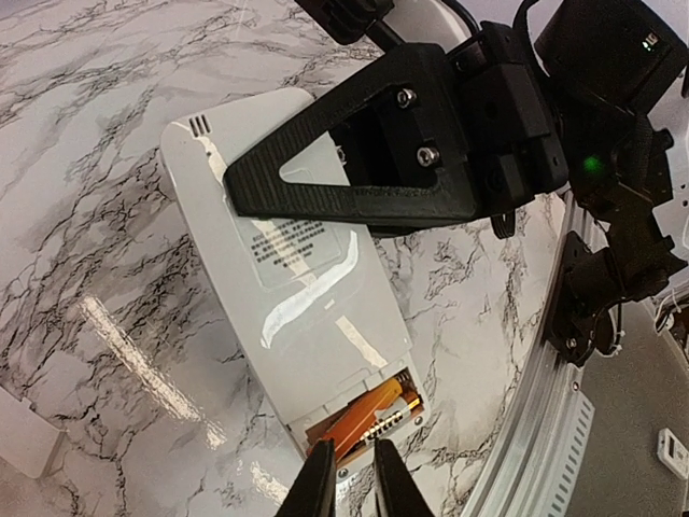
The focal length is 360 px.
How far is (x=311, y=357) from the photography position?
0.11 meters

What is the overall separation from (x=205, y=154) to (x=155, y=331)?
14.4cm

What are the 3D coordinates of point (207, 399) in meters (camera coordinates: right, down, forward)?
(-0.085, 0.078, 0.193)

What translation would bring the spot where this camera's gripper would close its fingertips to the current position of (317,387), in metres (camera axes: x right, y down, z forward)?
(-0.012, -0.014, 0.020)

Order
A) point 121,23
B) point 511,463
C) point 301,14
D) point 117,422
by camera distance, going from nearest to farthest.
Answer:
point 117,422 < point 511,463 < point 121,23 < point 301,14

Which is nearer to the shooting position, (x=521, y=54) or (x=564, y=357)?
(x=521, y=54)

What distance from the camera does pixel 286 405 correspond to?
10.9 cm

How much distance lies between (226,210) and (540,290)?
1.189ft

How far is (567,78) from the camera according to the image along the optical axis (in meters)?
0.13

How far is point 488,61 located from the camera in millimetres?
107

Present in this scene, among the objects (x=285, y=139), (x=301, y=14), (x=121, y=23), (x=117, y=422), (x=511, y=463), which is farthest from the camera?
(x=301, y=14)

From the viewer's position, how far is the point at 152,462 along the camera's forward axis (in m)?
0.16

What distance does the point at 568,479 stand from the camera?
26.7cm

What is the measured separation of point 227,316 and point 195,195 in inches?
1.44

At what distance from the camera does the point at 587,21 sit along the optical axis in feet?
0.37

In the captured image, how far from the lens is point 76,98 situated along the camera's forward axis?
23.6cm

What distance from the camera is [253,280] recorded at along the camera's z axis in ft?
0.34

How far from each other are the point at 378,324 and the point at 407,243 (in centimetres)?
19.5

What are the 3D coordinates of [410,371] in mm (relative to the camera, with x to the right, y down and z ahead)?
(22, 39, 130)

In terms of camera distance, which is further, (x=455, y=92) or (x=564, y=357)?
(x=564, y=357)

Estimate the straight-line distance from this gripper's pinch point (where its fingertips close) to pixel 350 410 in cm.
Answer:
2.6

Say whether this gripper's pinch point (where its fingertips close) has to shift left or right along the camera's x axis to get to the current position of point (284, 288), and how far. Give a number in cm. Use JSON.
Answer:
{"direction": "left", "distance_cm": 2.1}

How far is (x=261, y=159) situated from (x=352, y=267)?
0.147 feet

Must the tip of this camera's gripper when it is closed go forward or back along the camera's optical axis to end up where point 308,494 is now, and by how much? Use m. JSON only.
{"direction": "back", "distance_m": 0.028}

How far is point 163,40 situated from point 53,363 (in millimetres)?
335

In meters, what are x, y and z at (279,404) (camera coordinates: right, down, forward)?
(-0.023, 0.044, 0.108)

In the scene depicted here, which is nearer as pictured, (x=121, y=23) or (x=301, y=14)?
(x=121, y=23)
